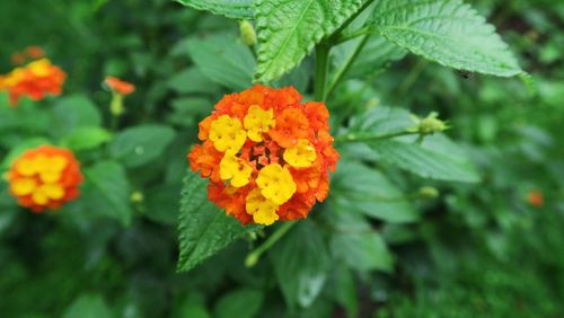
Taking its longest dimension, the flower bud near (429, 124) measures about 11mm.
The distance separating the green leaf near (428, 158) and the flower bud near (429, 124) is roughly 17mm.
For the green stem near (370, 137), the width is 2mm.
From the viewpoint of this photo, the flower bud near (429, 124) is 218mm away.
From the camera's viewpoint, the closer of the green leaf near (428, 158) and the yellow floret near (275, 183) is the yellow floret.
